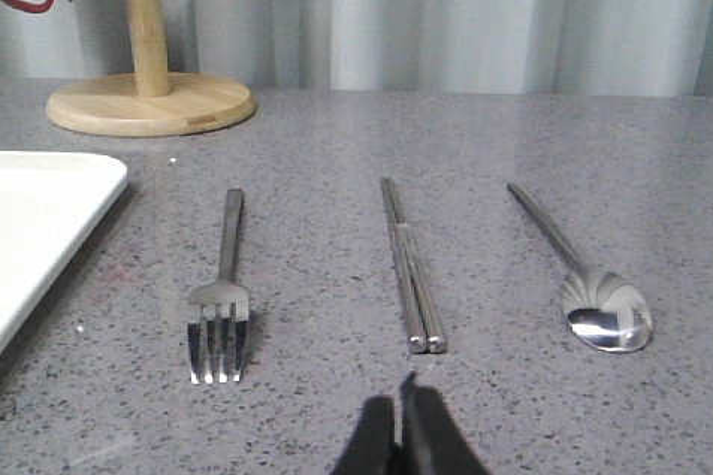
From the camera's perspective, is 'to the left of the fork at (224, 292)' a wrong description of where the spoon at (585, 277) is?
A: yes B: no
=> A
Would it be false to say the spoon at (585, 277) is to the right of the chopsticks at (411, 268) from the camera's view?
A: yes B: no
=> B
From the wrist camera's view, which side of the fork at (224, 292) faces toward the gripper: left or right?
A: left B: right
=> B
